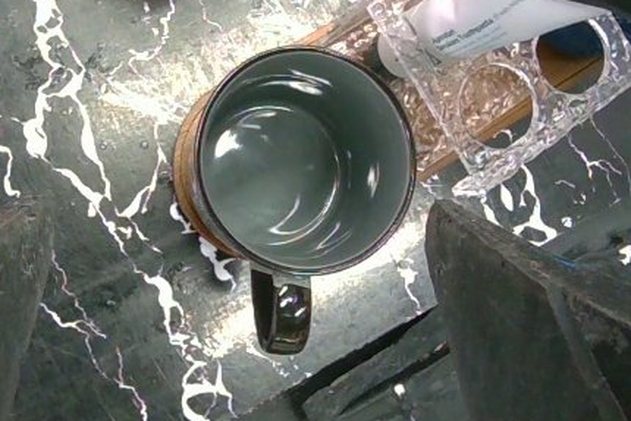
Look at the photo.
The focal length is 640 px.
Where does the tube at [487, 8] sit laterally compared with the fingertips?
Answer:
right 9.0 cm
Which way to the grey mug at [304, 159] from the tool tip, left or right?
Answer:
right
How far must I push the gripper forward so the fingertips line up with the grey mug at [304, 159]?
Answer:
12.0 cm
Tell me the distance from the viewpoint to the tube at [487, 8].
Answer:
23.1 cm
